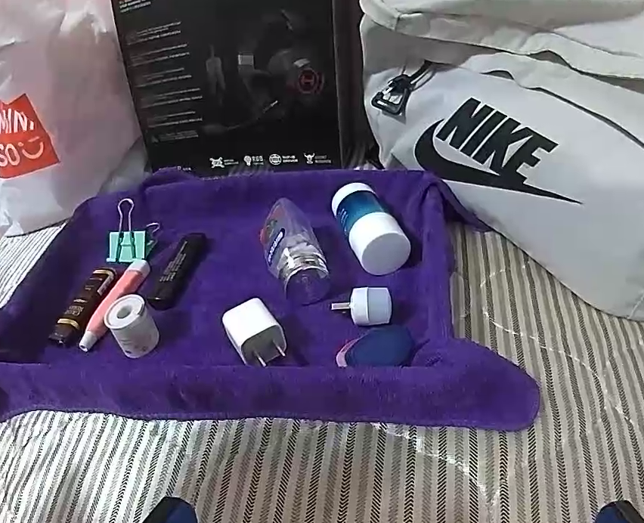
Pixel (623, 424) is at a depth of 20.9 centimeters.
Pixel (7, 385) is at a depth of 26.3 centimeters.
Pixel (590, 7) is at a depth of 25.3 centimeters.
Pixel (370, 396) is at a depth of 22.0 centimeters.
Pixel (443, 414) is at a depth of 21.9 centimeters.
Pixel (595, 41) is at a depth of 26.0 centimeters.
